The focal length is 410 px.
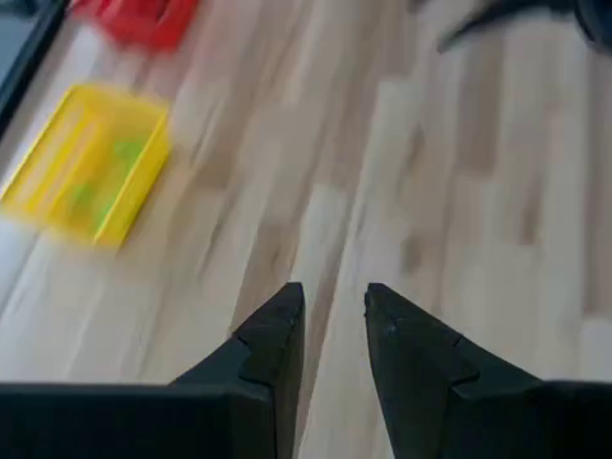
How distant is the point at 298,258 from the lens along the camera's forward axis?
1.320ft

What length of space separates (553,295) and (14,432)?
17.06 inches

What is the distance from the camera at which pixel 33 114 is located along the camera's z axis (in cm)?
47.0

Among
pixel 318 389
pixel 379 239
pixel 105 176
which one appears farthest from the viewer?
pixel 105 176

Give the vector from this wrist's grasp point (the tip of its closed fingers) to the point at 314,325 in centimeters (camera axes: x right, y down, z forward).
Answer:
(-0.1, 6.9, 27.1)

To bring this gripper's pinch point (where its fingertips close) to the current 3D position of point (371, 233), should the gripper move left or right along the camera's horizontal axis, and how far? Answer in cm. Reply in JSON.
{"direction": "right", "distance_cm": 5.6}

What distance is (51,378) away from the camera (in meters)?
0.372

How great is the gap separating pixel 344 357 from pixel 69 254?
29.1 centimetres

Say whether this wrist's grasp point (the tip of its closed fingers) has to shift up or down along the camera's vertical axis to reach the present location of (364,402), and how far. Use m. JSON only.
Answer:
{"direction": "down", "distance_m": 0.130}

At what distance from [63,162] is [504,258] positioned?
452 millimetres

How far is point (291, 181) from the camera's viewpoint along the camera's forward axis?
0.430 m

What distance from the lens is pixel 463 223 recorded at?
409 millimetres

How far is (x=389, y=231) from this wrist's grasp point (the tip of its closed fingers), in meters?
0.308

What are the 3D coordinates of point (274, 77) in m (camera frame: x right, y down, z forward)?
(-0.036, -0.175, 0.475)

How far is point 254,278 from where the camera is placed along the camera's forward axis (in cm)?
39.7

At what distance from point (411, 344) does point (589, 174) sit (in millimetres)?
448

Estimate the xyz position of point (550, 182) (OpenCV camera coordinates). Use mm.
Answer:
(248, -47, 420)

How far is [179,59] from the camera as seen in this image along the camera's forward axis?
1.604 ft

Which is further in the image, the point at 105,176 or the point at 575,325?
the point at 105,176

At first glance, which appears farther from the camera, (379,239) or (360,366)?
(379,239)

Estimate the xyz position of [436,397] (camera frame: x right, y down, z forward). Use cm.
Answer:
(2.1, 2.7, 6.6)

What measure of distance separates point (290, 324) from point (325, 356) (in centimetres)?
30.8

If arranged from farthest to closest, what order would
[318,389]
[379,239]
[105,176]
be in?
[105,176] → [379,239] → [318,389]

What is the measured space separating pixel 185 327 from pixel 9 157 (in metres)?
0.285

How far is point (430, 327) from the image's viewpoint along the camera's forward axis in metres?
0.079

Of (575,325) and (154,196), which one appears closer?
(575,325)

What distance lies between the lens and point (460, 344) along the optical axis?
0.071m
